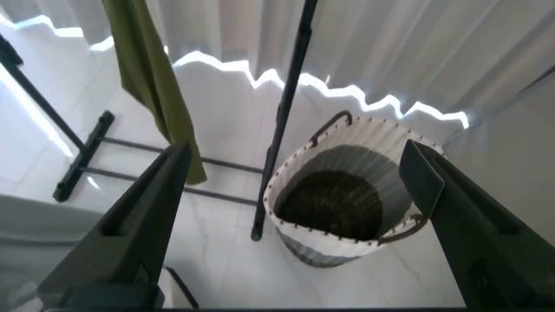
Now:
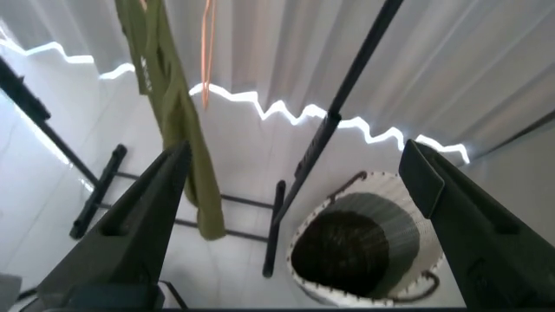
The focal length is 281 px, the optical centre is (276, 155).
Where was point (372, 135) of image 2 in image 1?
[368, 103]
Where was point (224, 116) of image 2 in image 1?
[214, 85]
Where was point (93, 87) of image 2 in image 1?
[82, 60]
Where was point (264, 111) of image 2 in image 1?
[255, 79]
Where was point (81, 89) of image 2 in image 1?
[70, 60]
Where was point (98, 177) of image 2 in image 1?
[84, 141]
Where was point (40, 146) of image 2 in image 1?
[27, 113]
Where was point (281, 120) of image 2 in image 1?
[273, 88]
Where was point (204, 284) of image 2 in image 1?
[189, 246]
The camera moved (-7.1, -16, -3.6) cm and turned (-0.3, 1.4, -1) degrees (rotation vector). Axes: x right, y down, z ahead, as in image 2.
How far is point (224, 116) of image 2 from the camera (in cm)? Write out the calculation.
Same point in image 1: (214, 85)
Lens distortion: small
Corrected for the turn = (214, 85) rotated by (0.3, -1.4, 1) degrees = (208, 82)
Shift in y = 82 − 116 = -34 px
Pixels from centre = 82 − 155 = -73 px
Depth = (focal length × move down − pixels from centre × move ahead) ÷ shift = (281 × (-16) − (-73) × (-3.6)) ÷ (-34) = (-4496 − 262.8) ÷ (-34) = -4758.8 ÷ (-34) = 140.0 cm
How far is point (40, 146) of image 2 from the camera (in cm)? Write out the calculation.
Same point in image 1: (27, 113)
Lens distortion: small
Corrected for the turn = (27, 113) rotated by (0.3, -1.4, 1) degrees = (15, 106)
Shift in y = 106 − 146 = -40 px
Pixels from centre = 106 − 155 = -49 px
Depth = (focal length × move down − pixels from centre × move ahead) ÷ shift = (281 × (-16) − (-49) × (-3.6)) ÷ (-40) = (-4496 − 176.4) ÷ (-40) = -4672.4 ÷ (-40) = 116.8 cm
